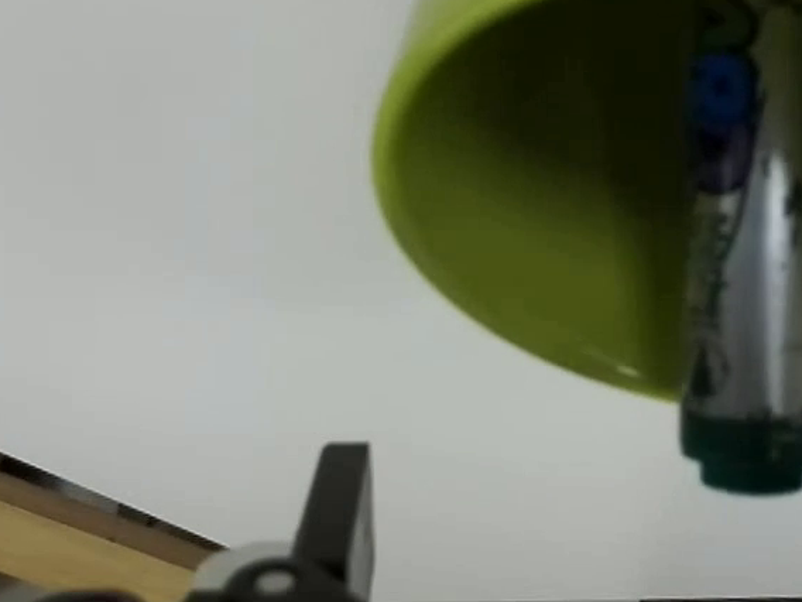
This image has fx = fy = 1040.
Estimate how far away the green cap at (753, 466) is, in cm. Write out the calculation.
Actual size ≈ 1.0 cm
Edge pixels: (753, 494), (755, 420)
Size in pixels = √((755 − 753)² + (494 − 420)²) = 74 px
Depth = focal length × actual size ÷ size in pixels = 1040 × 1.0 ÷ 74 = 14.1 cm
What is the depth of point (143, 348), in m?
0.450
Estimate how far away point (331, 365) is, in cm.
41.9
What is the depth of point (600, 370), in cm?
15.4
